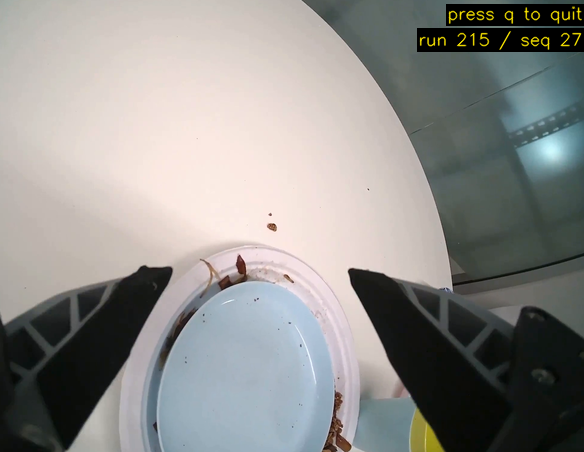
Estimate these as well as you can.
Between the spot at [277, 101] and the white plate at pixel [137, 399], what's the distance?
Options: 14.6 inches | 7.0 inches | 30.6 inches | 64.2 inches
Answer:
14.6 inches
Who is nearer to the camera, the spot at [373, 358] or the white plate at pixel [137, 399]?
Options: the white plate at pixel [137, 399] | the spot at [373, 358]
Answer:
the white plate at pixel [137, 399]
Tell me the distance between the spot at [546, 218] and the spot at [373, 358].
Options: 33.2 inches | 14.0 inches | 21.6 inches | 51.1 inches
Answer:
51.1 inches
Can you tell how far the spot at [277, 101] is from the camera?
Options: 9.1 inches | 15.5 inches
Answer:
15.5 inches
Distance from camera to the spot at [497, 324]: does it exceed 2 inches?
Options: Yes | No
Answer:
Yes
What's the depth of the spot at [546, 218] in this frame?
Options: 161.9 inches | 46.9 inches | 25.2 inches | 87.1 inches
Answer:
46.9 inches
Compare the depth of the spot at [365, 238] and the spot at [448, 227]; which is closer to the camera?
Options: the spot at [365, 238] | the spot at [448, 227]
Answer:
the spot at [365, 238]
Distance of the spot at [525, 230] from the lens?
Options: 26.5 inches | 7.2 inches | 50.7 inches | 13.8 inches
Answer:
50.7 inches
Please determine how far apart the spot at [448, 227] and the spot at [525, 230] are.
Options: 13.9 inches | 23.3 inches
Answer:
13.9 inches
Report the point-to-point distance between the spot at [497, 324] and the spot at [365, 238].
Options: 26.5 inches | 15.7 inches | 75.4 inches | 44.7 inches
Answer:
15.7 inches
